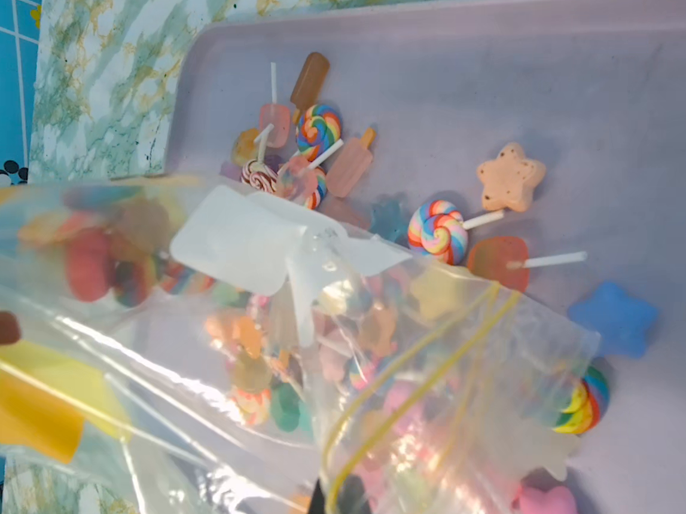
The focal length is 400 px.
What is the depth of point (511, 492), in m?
0.14
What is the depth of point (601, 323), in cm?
13.3
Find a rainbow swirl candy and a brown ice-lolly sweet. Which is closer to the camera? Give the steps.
Rainbow swirl candy: at (436, 236), depth ≈ 16.6 cm
Brown ice-lolly sweet: at (304, 97), depth ≈ 22.2 cm
Depths: 16.6 < 22.2
Closer to the camera: rainbow swirl candy
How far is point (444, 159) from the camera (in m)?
0.17
